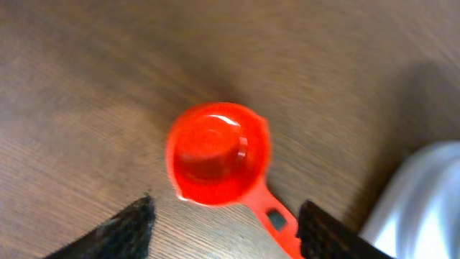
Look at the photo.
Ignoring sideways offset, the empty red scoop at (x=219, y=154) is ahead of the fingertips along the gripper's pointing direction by 0.059 meters.
